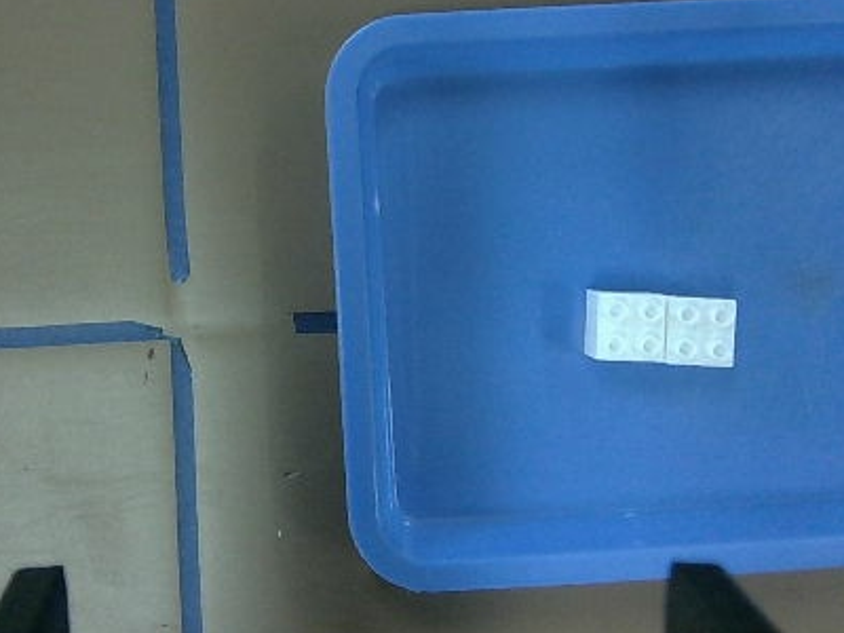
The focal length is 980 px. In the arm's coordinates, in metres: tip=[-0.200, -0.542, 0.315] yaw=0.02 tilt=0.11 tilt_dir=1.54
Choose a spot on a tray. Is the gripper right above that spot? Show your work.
Tray: at (344, 325)
Going straight down, the gripper lands at: (319, 343)
Offset right in the image ≈ 0.010 m
Offset up in the image ≈ 0.012 m
Image right, in the arm's axes = (cos(yaw), sin(yaw)) = (cos(0.02), sin(0.02)) = (1.000, 0.020)
Image up, in the arm's axes = (-sin(yaw), cos(yaw)) = (-0.020, 1.000)
Move = offset right × image right + offset up × image up = 0.010 × (1.000, 0.020) + 0.012 × (-0.020, 1.000) = (0.010, 0.012) m
Goal = tip + move = (-0.200, -0.542) + (0.010, 0.012) = (-0.190, -0.530) m
Distance to move = √(0.010² + 0.012²) = 0.016 m
Lined up (within 0.02 m)? 0.016 < 0.02, so yes
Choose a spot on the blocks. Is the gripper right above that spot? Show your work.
Blocks: at (661, 325)
Going straight down, the gripper lands at: (319, 343)
Offset right in the image ≈ 0.160 m
Offset up in the image ≈ 0.009 m
Image right, in the arm's axes = (cos(yaw), sin(yaw)) = (cos(0.02), sin(0.02)) = (1.000, 0.020)
Image up, in the arm's axes = (-sin(yaw), cos(yaw)) = (-0.020, 1.000)
Move = offset right × image right + offset up × image up = 0.160 × (1.000, 0.020) + 0.009 × (-0.020, 1.000) = (0.160, 0.012) m
Goal = tip + move = (-0.200, -0.542) + (0.160, 0.012) = (-0.040, -0.530) m
Distance to move = √(0.160² + 0.012²) = 0.160 m
Lined up (within 0.02 m)? 0.160 ≥ 0.02, so no
